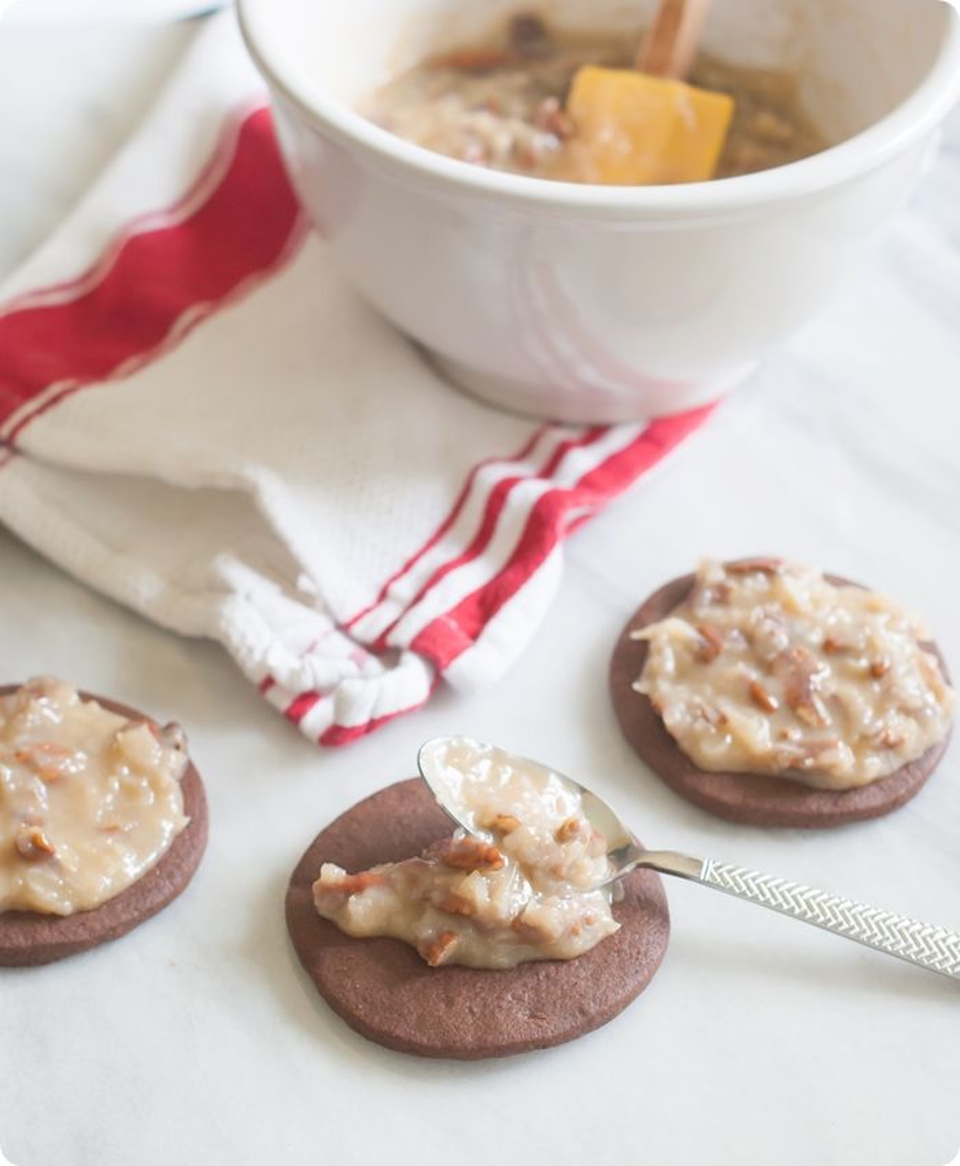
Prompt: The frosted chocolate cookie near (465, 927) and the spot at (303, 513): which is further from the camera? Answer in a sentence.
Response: The spot at (303, 513) is more distant.

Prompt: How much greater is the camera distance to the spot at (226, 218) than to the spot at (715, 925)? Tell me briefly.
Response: About 130 mm.

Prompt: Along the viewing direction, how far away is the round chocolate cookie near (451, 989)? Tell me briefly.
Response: 470 mm, roughly.

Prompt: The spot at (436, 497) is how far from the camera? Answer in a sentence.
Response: It's roughly 559 mm from the lens.

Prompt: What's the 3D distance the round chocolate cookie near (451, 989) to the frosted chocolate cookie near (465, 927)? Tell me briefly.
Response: Estimated: 12 mm.

